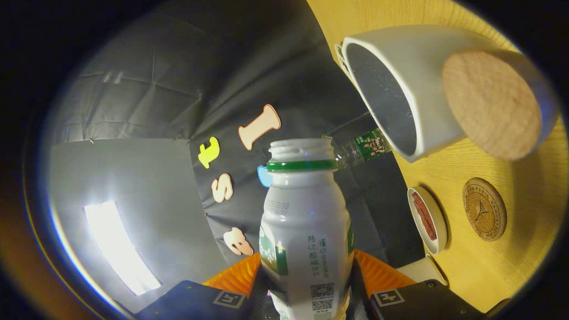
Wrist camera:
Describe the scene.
A gripper with orange fingers holds an uncapped white bottle with green markings. Behind it, a dark, wrinkled sheet has several letter-shaped pieces on it, and a bright glare shines off a grey surface to the left. On the right, a wooden surface holds a large white container, a round wooden disc and a few other items.
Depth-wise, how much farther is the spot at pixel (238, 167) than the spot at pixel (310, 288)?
Estimated 102.4 centimeters.
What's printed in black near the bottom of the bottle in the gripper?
There is a square, QR-style code printed there.
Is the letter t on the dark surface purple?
No, it's yellow.
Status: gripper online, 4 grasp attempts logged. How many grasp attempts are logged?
The status shows 4 grasp attempts logged.
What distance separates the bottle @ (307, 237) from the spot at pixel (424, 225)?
About 42.5 centimeters apart.
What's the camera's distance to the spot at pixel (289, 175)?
I'd estimate 9.1 centimeters.
